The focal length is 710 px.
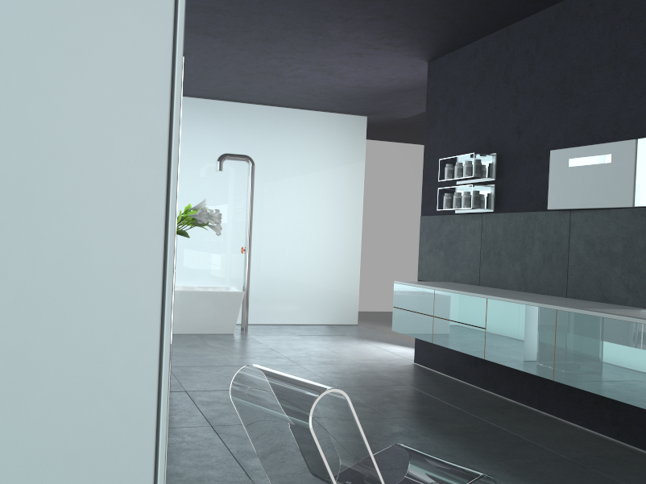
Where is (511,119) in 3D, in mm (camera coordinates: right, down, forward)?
(1906, -1241, 7274)

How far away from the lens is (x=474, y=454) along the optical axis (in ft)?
16.9

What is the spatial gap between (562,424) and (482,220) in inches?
92.3

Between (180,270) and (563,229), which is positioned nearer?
(563,229)

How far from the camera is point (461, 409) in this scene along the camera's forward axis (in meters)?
6.57

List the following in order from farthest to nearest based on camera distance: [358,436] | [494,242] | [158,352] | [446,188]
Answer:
1. [446,188]
2. [494,242]
3. [358,436]
4. [158,352]

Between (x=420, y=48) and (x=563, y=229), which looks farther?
(x=420, y=48)

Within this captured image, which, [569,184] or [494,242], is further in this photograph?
[494,242]

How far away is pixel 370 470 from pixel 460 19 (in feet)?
17.5

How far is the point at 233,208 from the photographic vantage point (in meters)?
12.1

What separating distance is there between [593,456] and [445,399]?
1874 millimetres

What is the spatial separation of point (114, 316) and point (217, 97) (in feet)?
34.9

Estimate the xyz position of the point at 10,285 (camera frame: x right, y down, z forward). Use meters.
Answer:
(-0.64, 0.09, 1.46)

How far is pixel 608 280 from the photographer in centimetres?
585

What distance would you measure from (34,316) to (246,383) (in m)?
1.92

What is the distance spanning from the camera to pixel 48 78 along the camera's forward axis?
1.48 meters

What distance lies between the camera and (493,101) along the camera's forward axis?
759 centimetres

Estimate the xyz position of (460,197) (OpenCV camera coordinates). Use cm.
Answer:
(150, -48, 782)

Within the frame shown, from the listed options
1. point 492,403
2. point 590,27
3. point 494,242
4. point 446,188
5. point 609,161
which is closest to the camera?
point 609,161

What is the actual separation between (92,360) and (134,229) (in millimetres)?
294

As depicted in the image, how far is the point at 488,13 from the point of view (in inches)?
276

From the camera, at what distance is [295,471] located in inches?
128

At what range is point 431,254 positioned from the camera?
28.5 feet
